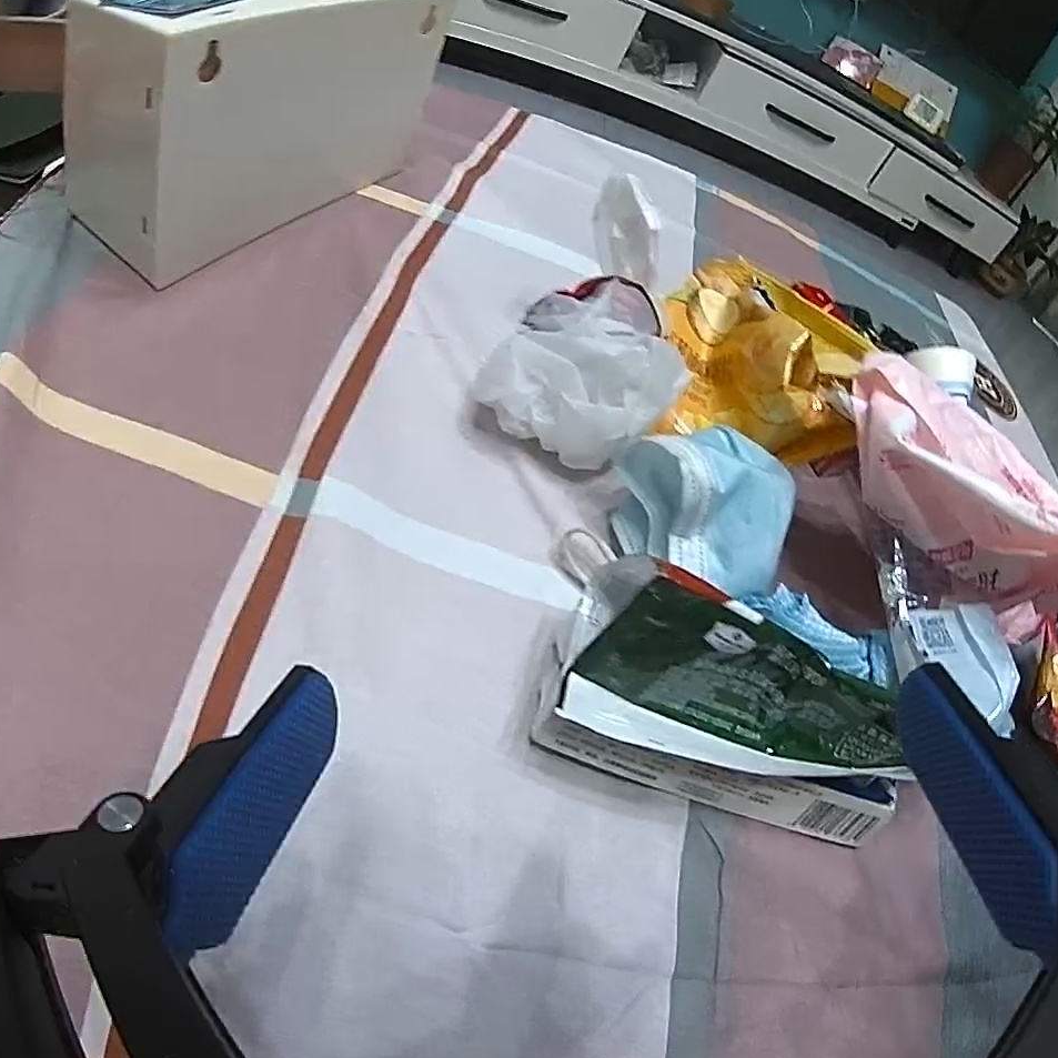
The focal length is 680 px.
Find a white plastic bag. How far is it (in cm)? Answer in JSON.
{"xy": [576, 379], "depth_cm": 24.5}
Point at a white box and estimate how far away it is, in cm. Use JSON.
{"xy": [207, 129], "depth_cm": 20.6}
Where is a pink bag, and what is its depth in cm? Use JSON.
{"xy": [940, 474], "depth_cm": 22.0}
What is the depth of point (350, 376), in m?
0.257
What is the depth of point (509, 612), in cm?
22.5
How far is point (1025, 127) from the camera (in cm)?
187.6
